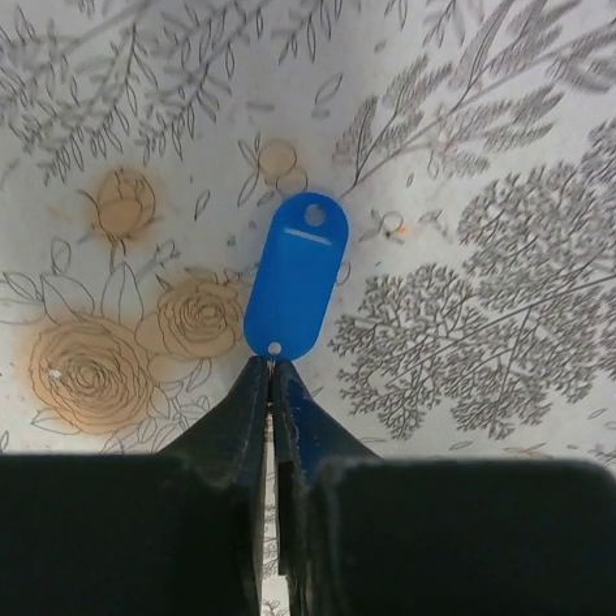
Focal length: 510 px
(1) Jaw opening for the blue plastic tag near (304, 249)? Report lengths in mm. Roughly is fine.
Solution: 22 millimetres.
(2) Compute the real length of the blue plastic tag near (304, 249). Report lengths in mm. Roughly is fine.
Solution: 48 millimetres.
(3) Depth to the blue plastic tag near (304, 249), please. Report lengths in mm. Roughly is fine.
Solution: 141 millimetres.
